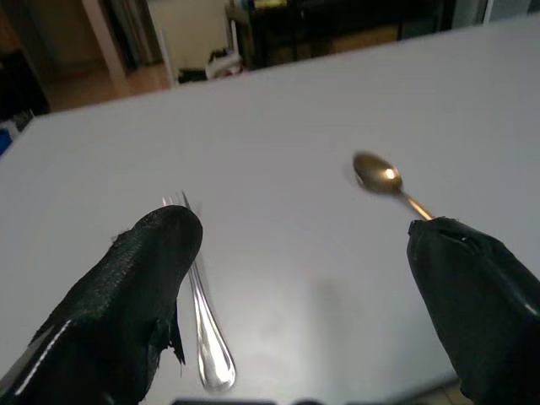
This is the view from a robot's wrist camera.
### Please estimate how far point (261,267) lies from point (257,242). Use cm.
Roughly 2.9 cm.

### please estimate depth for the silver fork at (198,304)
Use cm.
About 23.2 cm.

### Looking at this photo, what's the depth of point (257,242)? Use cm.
It's about 28.0 cm away.

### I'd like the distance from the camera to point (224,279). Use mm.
It's 249 mm away.

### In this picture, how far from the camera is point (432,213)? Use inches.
Point (432,213) sits about 11.0 in away.

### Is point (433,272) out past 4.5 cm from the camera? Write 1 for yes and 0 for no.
1

